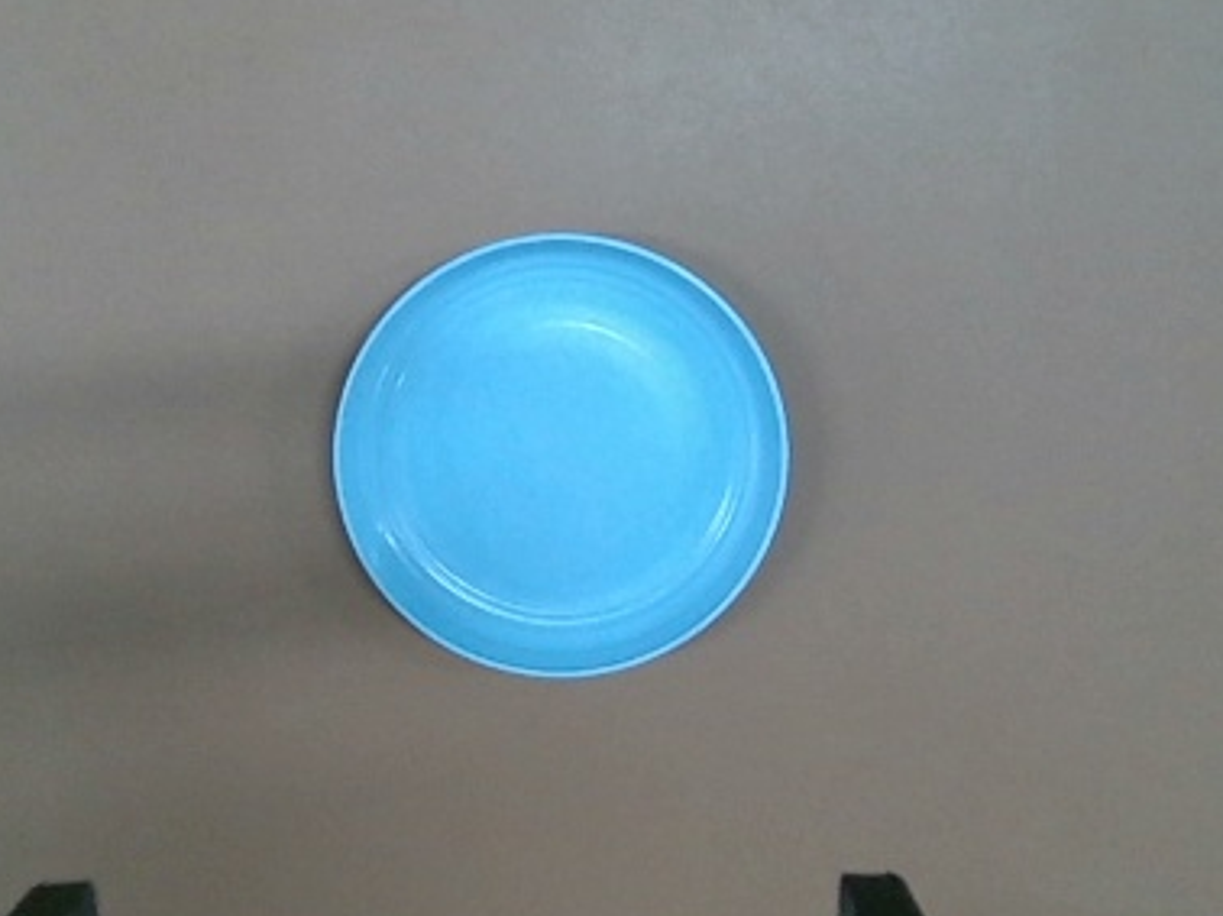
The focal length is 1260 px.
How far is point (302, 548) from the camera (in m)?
0.576
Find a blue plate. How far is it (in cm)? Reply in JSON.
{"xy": [564, 461], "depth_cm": 56.2}
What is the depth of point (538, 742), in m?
0.594
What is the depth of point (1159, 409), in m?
0.556
